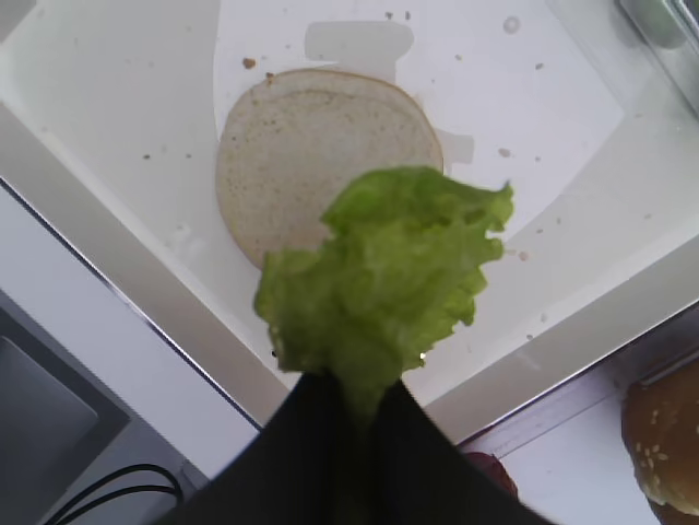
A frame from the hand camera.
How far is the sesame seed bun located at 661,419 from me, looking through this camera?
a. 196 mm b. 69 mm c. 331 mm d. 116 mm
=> a
